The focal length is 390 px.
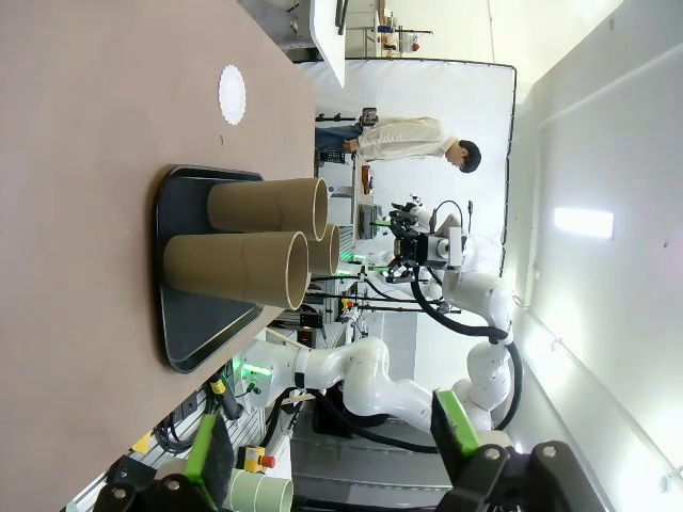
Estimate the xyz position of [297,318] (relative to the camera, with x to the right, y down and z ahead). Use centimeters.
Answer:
(-25.7, 36.9, 260.0)

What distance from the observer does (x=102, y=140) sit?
30.3 cm

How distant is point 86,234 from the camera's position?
298mm

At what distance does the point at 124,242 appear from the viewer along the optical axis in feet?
1.157

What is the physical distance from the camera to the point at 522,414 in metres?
3.402

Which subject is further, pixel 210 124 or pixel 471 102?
pixel 471 102

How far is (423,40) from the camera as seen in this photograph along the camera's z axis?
4.304 m

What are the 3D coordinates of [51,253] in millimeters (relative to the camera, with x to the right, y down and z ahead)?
(-231, -9, 257)

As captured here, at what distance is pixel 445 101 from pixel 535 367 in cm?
260.1

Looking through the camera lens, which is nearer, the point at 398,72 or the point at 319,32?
the point at 319,32

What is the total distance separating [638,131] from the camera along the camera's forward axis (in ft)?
5.732

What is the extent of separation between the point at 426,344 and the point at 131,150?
355.9 centimetres

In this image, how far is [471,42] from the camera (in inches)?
165.63

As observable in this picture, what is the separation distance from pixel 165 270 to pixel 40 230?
0.185 meters

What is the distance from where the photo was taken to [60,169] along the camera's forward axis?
256 mm

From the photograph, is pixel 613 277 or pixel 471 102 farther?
pixel 471 102

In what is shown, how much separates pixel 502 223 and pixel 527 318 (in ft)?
3.360

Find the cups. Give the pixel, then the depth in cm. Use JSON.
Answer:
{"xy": [240, 268], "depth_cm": 39.2}
